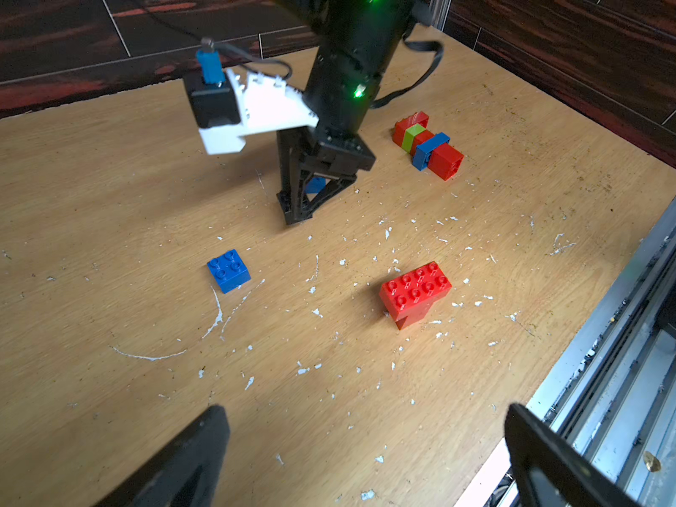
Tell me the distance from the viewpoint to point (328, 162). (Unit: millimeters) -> 257 millimetres
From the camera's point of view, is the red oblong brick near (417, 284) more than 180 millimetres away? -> yes
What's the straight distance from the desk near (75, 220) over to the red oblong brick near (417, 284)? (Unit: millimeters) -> 398 millimetres
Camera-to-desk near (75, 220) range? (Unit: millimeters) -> 356 millimetres
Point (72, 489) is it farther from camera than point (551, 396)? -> no
